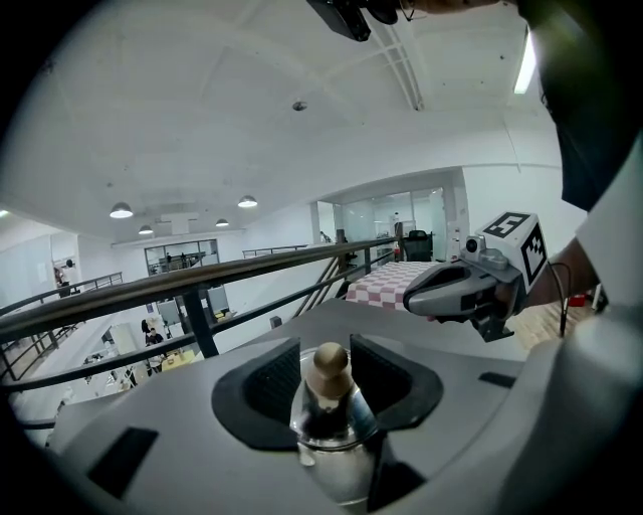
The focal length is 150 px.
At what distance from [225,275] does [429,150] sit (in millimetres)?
3431

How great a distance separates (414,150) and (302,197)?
2.86 meters

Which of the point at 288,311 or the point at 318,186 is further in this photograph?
the point at 318,186

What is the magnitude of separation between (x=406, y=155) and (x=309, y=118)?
202.7 centimetres

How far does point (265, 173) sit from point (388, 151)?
10.944 ft

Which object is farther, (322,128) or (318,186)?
(318,186)

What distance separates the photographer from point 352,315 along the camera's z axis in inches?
24.52

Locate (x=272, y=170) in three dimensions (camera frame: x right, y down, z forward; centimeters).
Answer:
(-148.9, -256.7, 388.7)

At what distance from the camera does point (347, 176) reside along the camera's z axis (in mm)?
3137

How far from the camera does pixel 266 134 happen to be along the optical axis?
8.455ft

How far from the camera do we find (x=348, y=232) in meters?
5.17

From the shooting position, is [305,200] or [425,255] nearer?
[425,255]

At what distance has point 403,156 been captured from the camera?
238.4 cm

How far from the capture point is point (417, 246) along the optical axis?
7.986 ft

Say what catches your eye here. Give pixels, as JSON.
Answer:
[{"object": "lid knob", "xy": [331, 363]}]

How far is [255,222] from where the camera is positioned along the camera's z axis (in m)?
5.41

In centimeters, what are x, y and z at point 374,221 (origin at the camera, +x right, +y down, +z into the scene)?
(159.4, -121.3, 466.8)

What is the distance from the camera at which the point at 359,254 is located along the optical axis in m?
4.62
